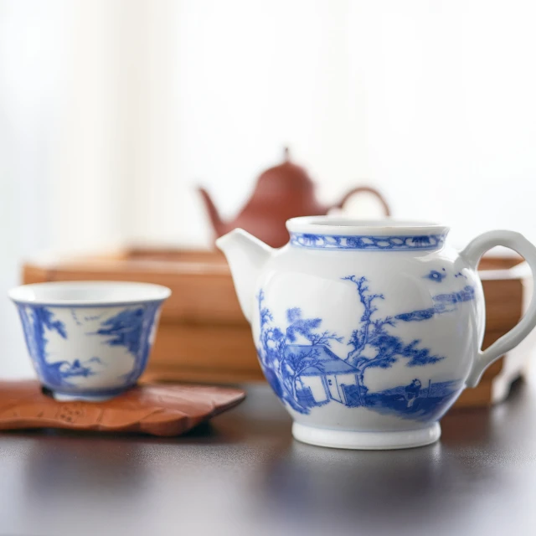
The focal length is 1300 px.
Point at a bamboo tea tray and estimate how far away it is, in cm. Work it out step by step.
Position in the image: (224, 327)
Edge pixels: (23, 277), (526, 353)
Size in the image = sqrt((526 - 23)^2 + (353 - 277)^2) = 509 px
Actual size: about 27.7 cm
Depth = focal length * actual size / size in the image = 1300 * 27.7 / 509 = 70.7 cm
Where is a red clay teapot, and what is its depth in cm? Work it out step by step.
Position in the image: (280, 203)
Edge pixels: (211, 218), (372, 188)
Size in the image = sqrt((372 - 211)^2 + (218 - 188)^2) = 164 px
Actual size: about 9.4 cm
Depth = focal length * actual size / size in the image = 1300 * 9.4 / 164 = 74.5 cm
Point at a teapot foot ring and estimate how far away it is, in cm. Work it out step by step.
Position in the image: (366, 437)
Edge pixels: (294, 437), (438, 439)
Size in the image = sqrt((438 - 294)^2 + (439 - 437)^2) = 144 px
Actual size: about 6.5 cm
Depth = focal length * actual size / size in the image = 1300 * 6.5 / 144 = 58.7 cm
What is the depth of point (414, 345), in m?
0.57
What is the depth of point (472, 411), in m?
0.67
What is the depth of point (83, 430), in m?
0.61
